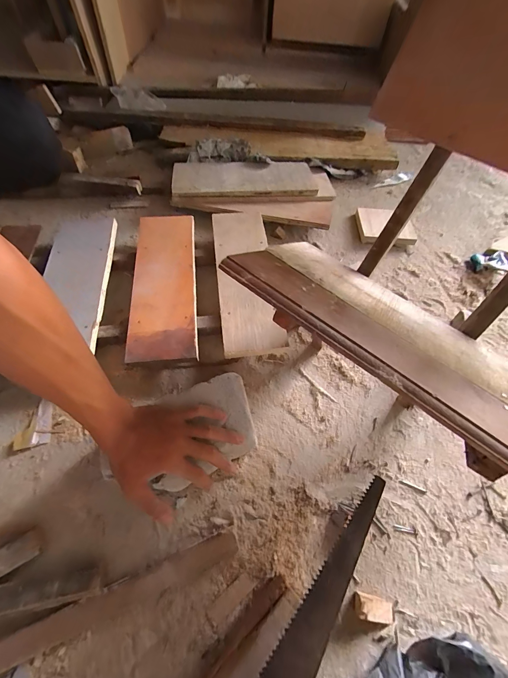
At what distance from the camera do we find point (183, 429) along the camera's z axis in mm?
379

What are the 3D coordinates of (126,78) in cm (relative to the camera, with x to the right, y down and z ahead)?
(-41.4, -84.6, 95.3)

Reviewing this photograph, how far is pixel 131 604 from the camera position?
0.359 m

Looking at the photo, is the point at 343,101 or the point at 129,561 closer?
the point at 129,561

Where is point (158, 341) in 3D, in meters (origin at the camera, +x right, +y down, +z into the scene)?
(-0.160, 0.005, 0.491)

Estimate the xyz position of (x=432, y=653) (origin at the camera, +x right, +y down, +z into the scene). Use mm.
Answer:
(200, 354, 329)

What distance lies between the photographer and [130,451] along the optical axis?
1.117ft

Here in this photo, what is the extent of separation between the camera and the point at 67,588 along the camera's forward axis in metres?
0.344

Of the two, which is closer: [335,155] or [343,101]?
[335,155]

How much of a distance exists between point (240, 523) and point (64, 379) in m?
0.303

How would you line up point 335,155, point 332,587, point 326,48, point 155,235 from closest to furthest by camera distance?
point 332,587, point 155,235, point 335,155, point 326,48

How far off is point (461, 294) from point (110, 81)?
111.8cm

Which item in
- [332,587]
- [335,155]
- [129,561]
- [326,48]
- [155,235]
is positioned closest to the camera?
[332,587]

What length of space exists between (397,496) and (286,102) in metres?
1.055

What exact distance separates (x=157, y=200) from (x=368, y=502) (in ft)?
2.481

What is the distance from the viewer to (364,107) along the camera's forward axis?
0.947m

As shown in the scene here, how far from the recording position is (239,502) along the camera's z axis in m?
0.419

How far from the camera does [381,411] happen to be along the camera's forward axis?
19.72 inches

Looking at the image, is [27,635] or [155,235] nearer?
[27,635]

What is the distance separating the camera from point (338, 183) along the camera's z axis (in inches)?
32.14

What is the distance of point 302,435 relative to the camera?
0.474 m

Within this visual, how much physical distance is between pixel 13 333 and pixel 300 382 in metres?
0.405

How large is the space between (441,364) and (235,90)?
1015mm
